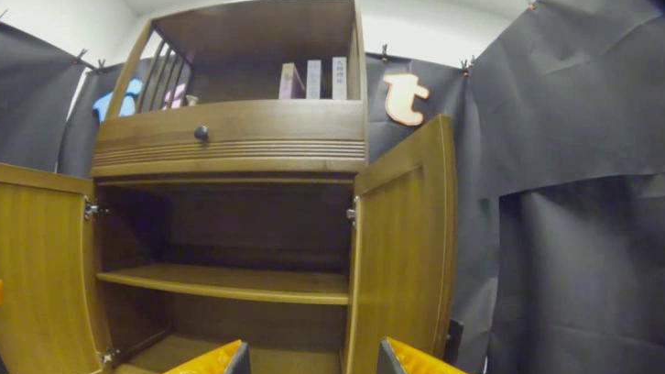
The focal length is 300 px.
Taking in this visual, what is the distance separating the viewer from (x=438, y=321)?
0.178 metres

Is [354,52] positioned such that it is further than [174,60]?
No

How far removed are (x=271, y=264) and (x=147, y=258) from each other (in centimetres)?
33.9

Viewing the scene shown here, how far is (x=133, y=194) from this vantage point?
1.951 ft

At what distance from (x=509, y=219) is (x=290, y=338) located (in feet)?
2.818

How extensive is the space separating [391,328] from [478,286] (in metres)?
0.965

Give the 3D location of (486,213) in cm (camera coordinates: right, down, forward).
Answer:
(63.0, 9.9, 108.7)

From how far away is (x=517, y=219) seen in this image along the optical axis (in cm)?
87.3

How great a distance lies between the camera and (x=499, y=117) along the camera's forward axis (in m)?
0.973

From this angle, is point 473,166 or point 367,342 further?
point 473,166

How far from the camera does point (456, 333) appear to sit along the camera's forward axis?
8.12 inches

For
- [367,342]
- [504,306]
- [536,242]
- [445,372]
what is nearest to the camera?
[445,372]

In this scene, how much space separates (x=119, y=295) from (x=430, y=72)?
147.5 cm

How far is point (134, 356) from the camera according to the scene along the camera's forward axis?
46.5 centimetres

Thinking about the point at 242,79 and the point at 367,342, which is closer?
the point at 367,342

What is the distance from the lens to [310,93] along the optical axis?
2.485 feet

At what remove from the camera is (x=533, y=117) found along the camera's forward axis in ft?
2.494

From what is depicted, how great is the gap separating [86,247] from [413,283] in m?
0.572

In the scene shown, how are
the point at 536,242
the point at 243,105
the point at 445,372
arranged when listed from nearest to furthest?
the point at 445,372, the point at 243,105, the point at 536,242

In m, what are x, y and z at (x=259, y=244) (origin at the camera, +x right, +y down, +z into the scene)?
(-0.197, 0.173, 0.768)

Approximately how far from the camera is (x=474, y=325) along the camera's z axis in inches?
38.78

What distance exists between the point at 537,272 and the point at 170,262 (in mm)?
1026

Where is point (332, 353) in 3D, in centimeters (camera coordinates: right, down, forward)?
(0.5, 50.2, 67.7)
